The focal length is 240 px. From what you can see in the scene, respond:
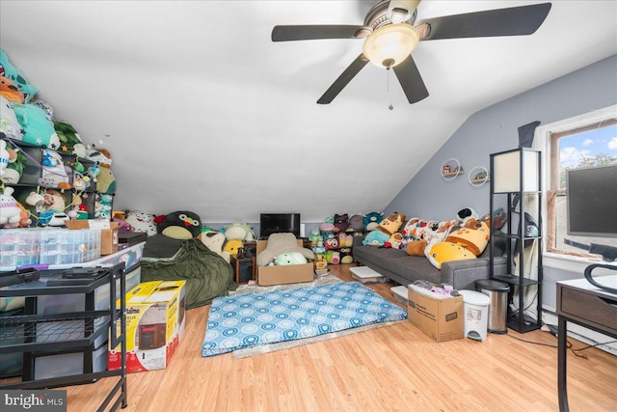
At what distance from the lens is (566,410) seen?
4.02 ft

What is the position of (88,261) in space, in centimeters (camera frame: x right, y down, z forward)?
(-147, 37, 162)

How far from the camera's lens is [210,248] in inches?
147

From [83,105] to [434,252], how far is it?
386 centimetres

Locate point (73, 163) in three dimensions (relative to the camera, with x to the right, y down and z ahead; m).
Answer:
(-2.15, -0.39, 2.22)

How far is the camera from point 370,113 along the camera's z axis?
284cm

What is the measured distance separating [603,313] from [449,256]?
1452mm

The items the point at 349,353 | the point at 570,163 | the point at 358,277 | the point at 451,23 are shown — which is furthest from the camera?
the point at 358,277

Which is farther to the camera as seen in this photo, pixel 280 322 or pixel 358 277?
pixel 358 277

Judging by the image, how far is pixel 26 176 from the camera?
186cm

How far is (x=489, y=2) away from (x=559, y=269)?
7.60 feet

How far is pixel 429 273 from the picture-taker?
2.54 metres

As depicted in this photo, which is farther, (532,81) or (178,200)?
(178,200)

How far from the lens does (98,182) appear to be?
107 inches

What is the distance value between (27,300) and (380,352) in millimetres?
2326

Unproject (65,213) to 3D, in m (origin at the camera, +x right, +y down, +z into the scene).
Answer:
(-2.16, 0.07, 2.15)

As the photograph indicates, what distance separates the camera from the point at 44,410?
1177 millimetres

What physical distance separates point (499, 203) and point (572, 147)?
2.49ft

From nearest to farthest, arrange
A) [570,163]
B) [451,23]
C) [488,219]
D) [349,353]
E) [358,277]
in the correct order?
1. [451,23]
2. [349,353]
3. [570,163]
4. [488,219]
5. [358,277]

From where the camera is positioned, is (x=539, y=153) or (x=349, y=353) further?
(x=539, y=153)

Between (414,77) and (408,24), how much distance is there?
0.50 meters

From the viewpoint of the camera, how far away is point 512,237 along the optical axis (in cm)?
224

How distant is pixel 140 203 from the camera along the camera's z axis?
3.74 metres
